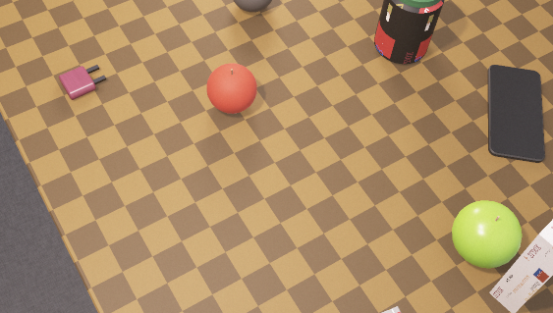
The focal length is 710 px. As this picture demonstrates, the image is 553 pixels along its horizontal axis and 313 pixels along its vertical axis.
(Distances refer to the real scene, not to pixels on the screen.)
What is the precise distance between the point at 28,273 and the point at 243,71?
1.03 m

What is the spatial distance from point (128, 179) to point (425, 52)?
468mm

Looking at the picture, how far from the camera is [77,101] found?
3.245 feet

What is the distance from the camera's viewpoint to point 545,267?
75.2cm

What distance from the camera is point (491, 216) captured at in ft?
2.76

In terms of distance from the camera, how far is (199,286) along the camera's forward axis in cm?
85.9

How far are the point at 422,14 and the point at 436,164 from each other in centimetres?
20.3

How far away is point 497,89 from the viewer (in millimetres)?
1024

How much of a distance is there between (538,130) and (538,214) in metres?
0.13

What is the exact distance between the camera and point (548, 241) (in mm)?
722

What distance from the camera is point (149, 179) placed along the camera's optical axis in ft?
3.06

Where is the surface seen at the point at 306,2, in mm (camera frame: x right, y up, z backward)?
(47, 240, -1106)

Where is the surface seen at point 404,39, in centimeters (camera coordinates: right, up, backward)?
(17.9, 16.4, -99.8)

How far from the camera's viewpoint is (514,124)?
39.15 inches

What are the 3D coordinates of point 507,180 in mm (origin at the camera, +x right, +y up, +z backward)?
(310, -32, -956)

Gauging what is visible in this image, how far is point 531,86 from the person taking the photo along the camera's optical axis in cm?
103.0
